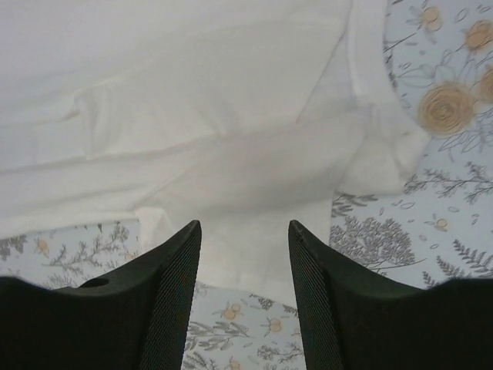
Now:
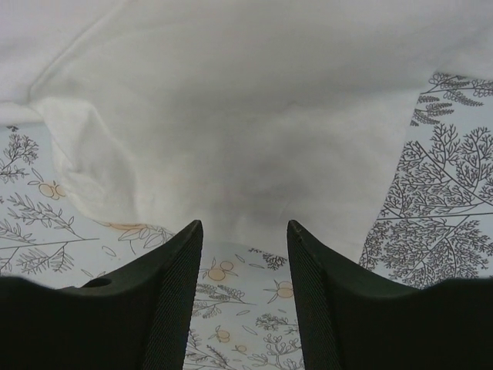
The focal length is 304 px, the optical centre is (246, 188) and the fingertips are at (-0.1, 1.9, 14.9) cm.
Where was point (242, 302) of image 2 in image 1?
[247, 336]
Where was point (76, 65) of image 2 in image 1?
[161, 193]
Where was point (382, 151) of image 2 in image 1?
[318, 231]
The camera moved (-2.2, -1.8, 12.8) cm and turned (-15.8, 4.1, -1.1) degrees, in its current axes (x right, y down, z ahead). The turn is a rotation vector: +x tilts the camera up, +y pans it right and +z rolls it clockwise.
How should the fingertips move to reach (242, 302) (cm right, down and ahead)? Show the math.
Match in image 1: (247, 336)
Lens distortion: small
Corrected for the turn = (247, 336) rotated by (15.8, -4.1, 1.1) degrees = (224, 242)
Shift in y = 242 - 302 = -60 px
Pixels from centre = 242 - 188 = 54 px
Depth = (focal length * move down - pixels from centre * move ahead) / shift = (304 * (-1.8) - 54 * 12.8) / (-60) = (-547.2 - 691.2) / (-60) = -1238.4 / (-60) = 20.6 cm
Right of the camera = (x - centre x) * depth / focal length = (242 - 246) * 20.6 / 304 = -0.3 cm
Down from the camera = (y - centre y) * depth / focal length = (302 - 188) * 20.6 / 304 = 7.7 cm
From the fingertips = (right, down, depth) - fingertips = (-0.3, 7.7, 20.6) - (-0.1, 1.9, 14.9) = (-0.2, 5.8, 5.7) cm
Would the fingertips close on that exact spot? no
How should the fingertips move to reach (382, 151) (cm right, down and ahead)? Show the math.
Match in image 1: (318, 231)
Lens distortion: small
Corrected for the turn = (318, 231) rotated by (15.8, -4.1, 1.1) degrees = (295, 148)
Shift in x = 295 - 382 = -87 px
Pixels from centre = 295 - 246 = 49 px
Depth = (focal length * move right - pixels from centre * move ahead) / shift = (304 * (-2.2) - 49 * 12.8) / (-87) = (-668.8 - 627.2) / (-87) = -1296 / (-87) = 14.9 cm
Right of the camera = (x - centre x) * depth / focal length = (382 - 246) * 14.9 / 304 = 6.7 cm
Down from the camera = (y - centre y) * depth / focal length = (151 - 188) * 14.9 / 304 = -1.8 cm
From the fingertips = (right, down, depth) - fingertips = (6.7, -1.8, 14.9) - (-0.1, 1.9, 14.9) = (6.8, -3.7, 0.0) cm
Would the fingertips close on that exact spot? no
